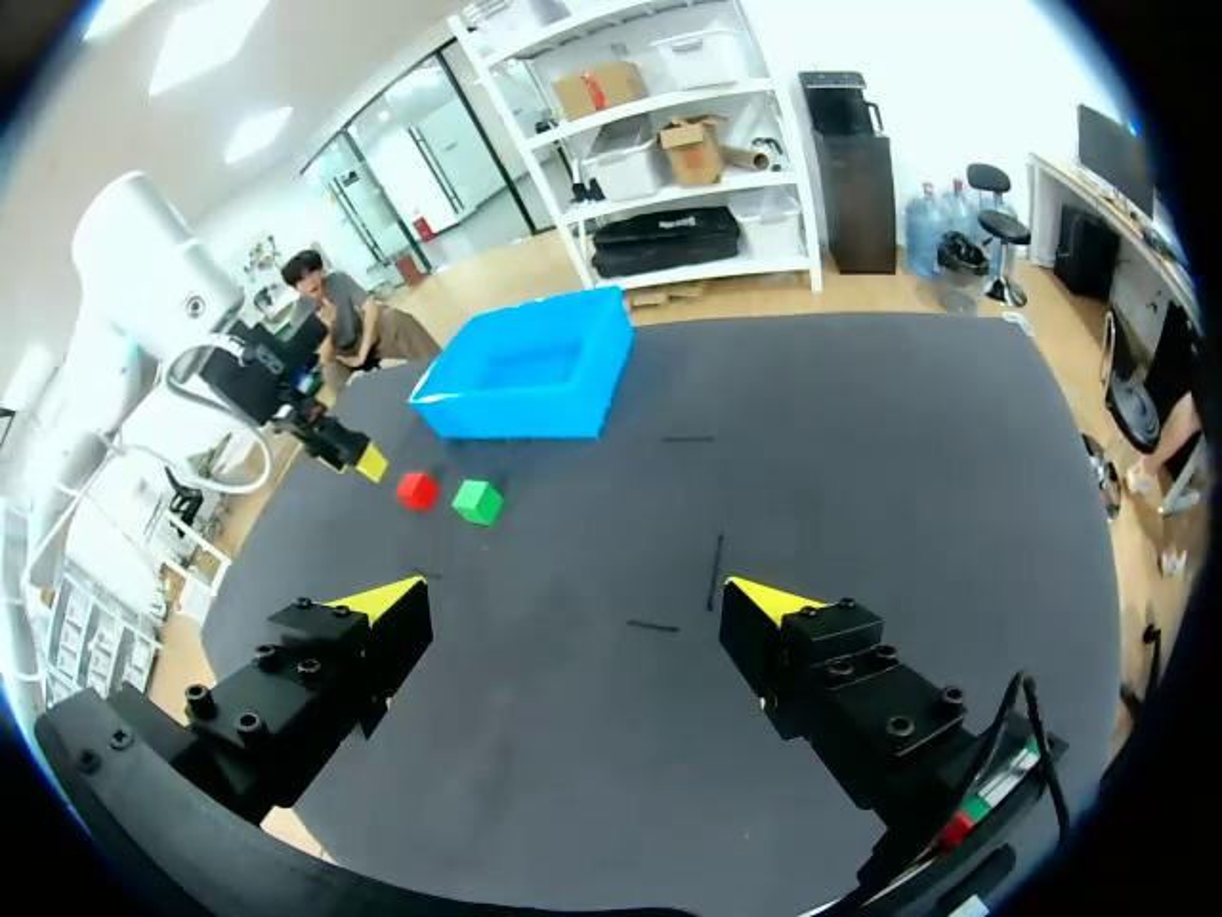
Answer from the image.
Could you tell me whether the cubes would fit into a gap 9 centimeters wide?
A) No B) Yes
B

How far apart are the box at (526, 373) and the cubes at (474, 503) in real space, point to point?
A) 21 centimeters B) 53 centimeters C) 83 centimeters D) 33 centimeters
A

